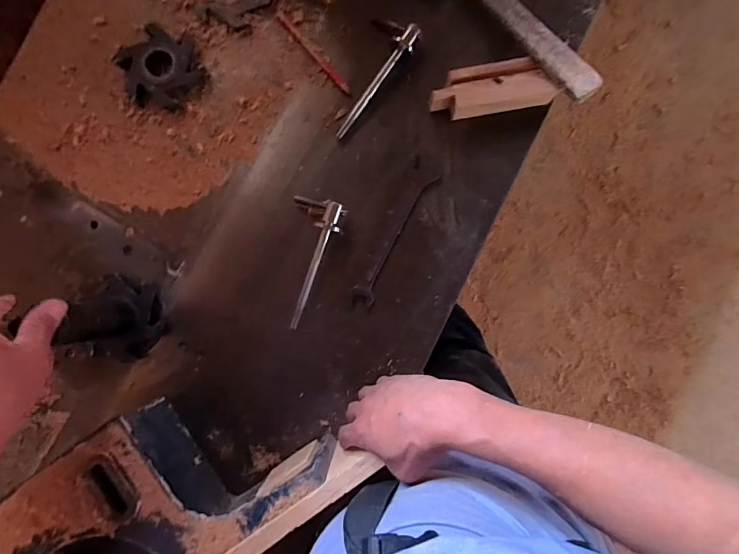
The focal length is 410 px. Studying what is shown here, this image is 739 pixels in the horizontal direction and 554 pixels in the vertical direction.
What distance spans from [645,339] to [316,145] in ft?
4.064

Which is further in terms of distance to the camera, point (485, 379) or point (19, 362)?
point (485, 379)

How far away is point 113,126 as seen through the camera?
55.9 cm

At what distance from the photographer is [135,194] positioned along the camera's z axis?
0.554 metres

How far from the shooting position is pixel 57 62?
0.566 metres

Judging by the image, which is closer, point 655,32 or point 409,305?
point 409,305

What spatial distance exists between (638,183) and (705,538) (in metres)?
1.282

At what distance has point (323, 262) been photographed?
53.7 centimetres

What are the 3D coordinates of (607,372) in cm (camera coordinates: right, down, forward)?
(76.2, 30.4, 131.4)

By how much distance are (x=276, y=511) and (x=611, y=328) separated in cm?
124.4

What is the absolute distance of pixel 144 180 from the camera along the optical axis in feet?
1.817

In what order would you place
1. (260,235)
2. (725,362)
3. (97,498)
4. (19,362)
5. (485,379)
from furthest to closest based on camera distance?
(725,362)
(485,379)
(260,235)
(97,498)
(19,362)

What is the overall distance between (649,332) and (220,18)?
139.0cm

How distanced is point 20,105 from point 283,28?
381mm

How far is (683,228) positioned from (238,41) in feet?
4.469

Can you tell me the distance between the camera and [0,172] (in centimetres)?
56.3

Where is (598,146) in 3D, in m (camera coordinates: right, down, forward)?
(0.731, -0.416, 1.302)

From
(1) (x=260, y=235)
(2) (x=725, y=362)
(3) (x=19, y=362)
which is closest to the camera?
(3) (x=19, y=362)

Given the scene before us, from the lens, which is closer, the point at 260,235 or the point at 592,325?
the point at 260,235

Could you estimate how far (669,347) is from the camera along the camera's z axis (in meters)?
1.302

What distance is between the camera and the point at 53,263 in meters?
0.552

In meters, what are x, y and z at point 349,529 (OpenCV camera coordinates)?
(-0.016, 0.203, 0.330)

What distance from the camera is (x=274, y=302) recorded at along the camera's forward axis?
21.28 inches
